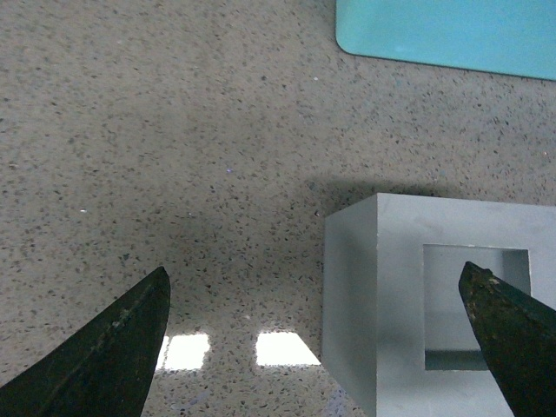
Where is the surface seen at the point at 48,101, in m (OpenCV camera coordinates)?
(-0.136, -0.067, 0.204)

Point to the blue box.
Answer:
[443, 36]

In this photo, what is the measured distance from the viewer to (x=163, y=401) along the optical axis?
0.190 metres

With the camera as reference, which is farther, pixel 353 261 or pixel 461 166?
pixel 461 166

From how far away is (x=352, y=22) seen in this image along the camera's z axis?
20.6 cm

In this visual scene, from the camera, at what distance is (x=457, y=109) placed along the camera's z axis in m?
0.245

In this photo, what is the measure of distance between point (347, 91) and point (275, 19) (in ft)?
0.227

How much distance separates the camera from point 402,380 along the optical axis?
0.131 meters

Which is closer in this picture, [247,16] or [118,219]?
[118,219]

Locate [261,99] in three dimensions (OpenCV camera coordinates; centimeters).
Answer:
(-1.0, -7.4, 22.4)

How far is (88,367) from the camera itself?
6.4 cm

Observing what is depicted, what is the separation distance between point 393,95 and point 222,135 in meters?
0.121

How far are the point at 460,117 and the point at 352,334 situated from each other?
7.00 inches

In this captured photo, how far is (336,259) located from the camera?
0.191m

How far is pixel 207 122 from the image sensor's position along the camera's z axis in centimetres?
21.6

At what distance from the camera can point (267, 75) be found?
22.7cm
